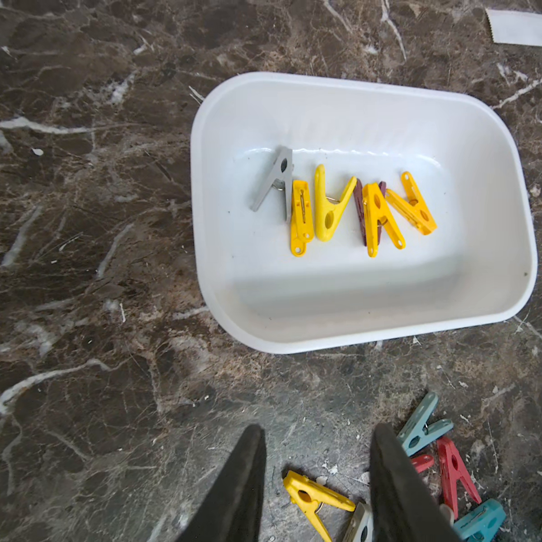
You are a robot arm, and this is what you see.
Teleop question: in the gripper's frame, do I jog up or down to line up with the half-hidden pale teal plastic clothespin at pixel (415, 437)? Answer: down
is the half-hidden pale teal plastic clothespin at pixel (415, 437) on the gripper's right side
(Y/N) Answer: Y
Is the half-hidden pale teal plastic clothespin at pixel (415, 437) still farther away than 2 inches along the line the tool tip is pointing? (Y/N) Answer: Y
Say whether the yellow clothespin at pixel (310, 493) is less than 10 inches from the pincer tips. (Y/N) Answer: Y
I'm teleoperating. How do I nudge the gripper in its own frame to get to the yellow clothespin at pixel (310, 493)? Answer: 0.2 inches left; 5.5 inches down; 2.4 inches forward
